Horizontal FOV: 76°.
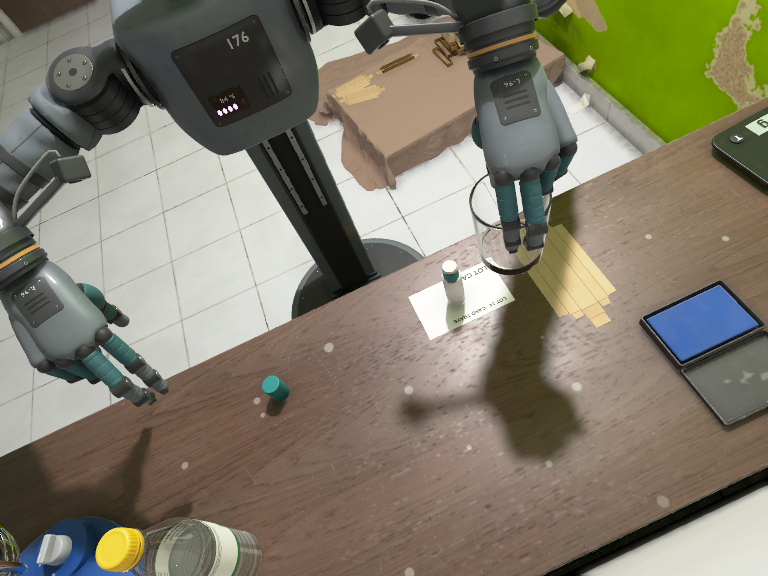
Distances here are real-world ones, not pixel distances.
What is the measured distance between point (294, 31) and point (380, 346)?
17.60 inches

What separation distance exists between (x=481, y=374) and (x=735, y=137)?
1.626ft

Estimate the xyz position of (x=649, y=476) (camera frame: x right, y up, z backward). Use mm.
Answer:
(282, -200, -524)

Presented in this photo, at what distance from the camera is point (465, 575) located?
0.516 meters

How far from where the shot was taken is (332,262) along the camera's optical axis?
132.7 cm

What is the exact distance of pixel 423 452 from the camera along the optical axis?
590 mm

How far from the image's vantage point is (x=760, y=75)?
119.6 cm

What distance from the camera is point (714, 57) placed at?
4.256 ft

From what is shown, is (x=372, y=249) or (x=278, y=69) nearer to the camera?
(x=278, y=69)

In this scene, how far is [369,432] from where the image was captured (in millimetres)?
618

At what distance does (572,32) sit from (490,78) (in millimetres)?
1727

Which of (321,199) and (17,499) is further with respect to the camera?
(321,199)

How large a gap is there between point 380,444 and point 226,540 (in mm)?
199

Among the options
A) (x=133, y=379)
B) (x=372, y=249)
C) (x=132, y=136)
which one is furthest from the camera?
(x=132, y=136)

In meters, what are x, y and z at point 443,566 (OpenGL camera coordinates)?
(0.063, -0.297, -0.525)

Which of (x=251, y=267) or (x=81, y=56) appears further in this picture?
(x=251, y=267)

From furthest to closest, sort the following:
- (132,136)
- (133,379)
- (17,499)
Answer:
(132,136)
(133,379)
(17,499)

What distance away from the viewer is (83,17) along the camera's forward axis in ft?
11.091

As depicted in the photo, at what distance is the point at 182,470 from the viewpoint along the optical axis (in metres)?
0.649

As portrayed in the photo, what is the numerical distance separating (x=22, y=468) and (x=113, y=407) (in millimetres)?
148

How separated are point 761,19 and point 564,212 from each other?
0.891 meters

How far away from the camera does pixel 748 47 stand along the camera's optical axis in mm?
1194

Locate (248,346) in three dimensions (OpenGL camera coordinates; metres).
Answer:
(-0.199, -0.086, -0.725)
